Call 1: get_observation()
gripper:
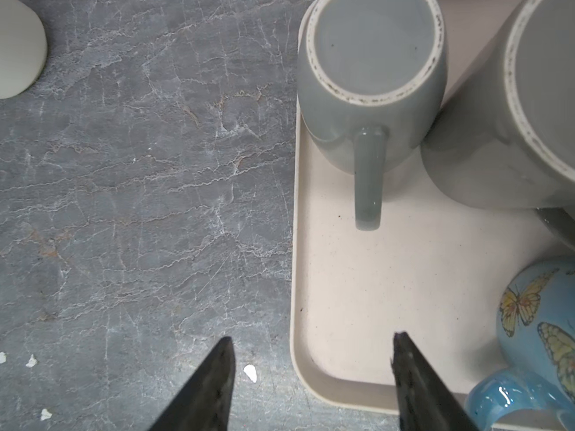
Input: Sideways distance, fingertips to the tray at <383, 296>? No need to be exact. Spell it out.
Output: right five centimetres
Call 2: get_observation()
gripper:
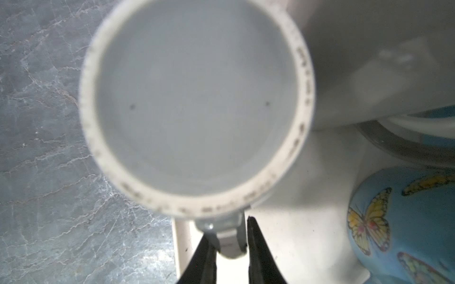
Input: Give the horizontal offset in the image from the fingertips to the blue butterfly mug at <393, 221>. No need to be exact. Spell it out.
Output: right nine centimetres
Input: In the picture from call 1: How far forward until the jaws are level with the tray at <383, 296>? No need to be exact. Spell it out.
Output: nine centimetres
